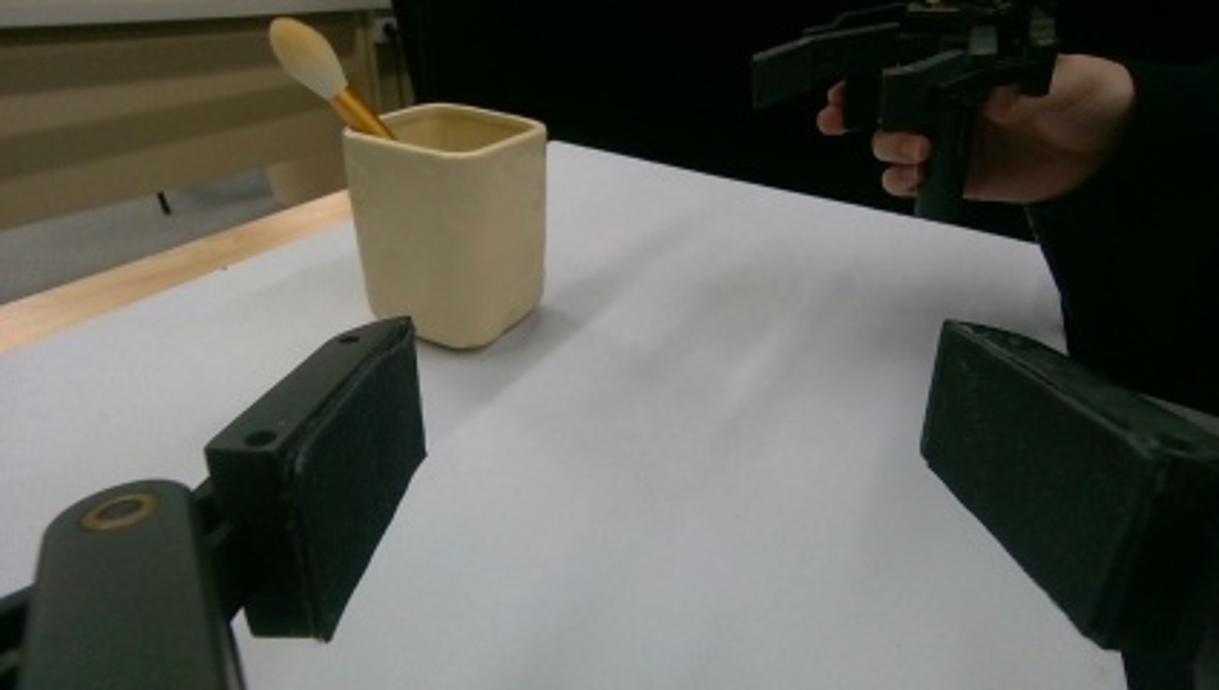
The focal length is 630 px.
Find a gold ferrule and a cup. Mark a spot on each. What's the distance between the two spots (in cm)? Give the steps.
Gold ferrule: pixel (357, 116), depth ≈ 30.3 cm
Cup: pixel (447, 185), depth ≈ 28.7 cm
Difference across the image ≈ 6.1 cm
Depth difference = 30.3 - 28.7 = 1.6 cm
Total distance = √(difference across the image² + depth difference²) = √(6.1² + 1.6²) = 6.3 cm
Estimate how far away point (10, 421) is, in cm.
28.0
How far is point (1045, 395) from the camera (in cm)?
7.1
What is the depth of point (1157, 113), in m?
0.306
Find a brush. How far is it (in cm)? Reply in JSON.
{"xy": [303, 50], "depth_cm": 28.0}
